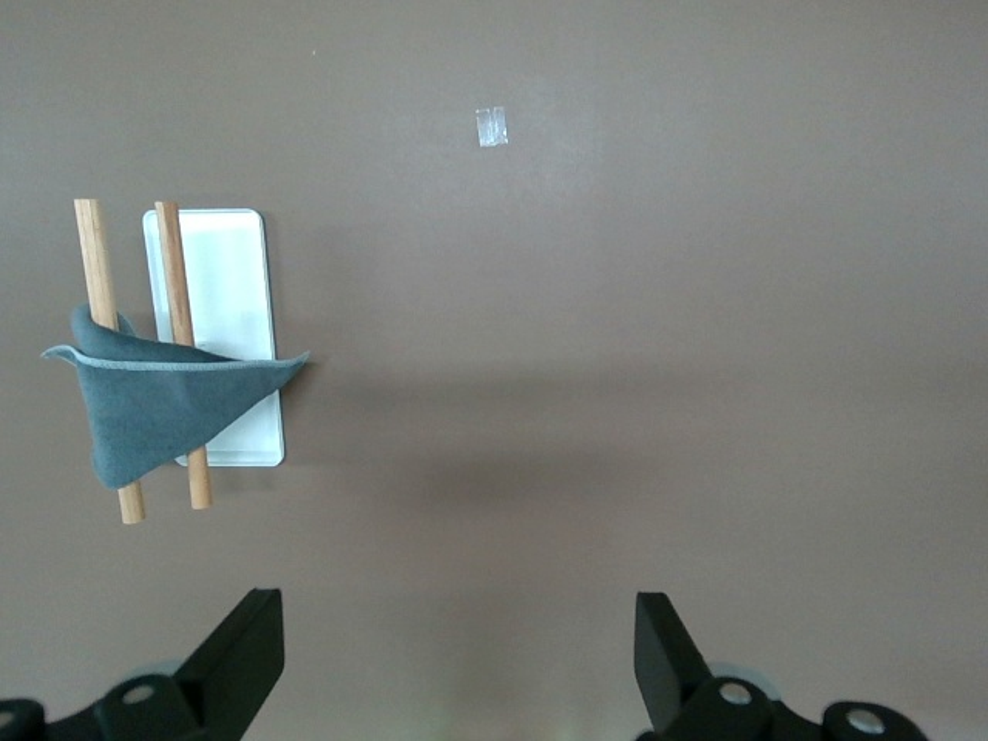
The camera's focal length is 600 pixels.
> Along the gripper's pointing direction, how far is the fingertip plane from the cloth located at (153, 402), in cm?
about 27.6 centimeters
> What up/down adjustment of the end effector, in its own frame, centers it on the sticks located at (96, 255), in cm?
up 12.5 centimeters
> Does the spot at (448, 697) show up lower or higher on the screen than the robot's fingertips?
lower
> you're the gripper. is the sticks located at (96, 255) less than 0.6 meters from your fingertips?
yes
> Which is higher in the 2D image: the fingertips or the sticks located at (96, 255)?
the sticks located at (96, 255)
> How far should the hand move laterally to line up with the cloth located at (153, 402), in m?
left 0.245 meters
